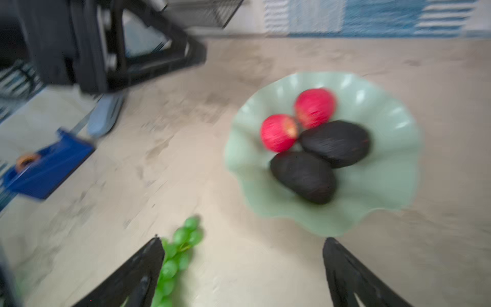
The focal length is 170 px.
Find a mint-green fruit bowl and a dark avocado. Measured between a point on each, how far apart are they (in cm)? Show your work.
Mint-green fruit bowl: pixel (377, 183), depth ~ 19.9 cm
Dark avocado: pixel (305, 174), depth ~ 21.1 cm
Offset in the image plane ~ 7.9 cm
Depth offset = 21.1 - 19.9 = 1.2 cm
Total distance = sqrt(offset in the image plane**2 + depth offset**2) = sqrt(7.9**2 + 1.2**2) = 8.0 cm
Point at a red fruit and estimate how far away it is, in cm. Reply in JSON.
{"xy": [314, 107], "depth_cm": 24.9}
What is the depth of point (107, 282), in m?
0.06
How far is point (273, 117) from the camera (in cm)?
27.1
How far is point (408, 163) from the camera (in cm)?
17.6
